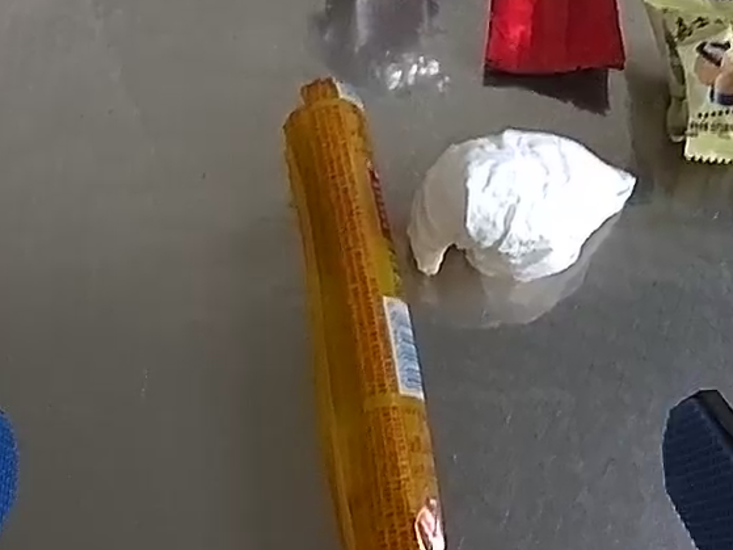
If the frame were rotated by two half-turns, where would the crumpled white tissue at (514, 208) sit relative to the long yellow sausage at (366, 349), right or left? Right.
A person stands across from the camera looking straight at it. To that person, is the long yellow sausage at (366, 349) on the right or left side of the crumpled white tissue at (514, 208)? Right.
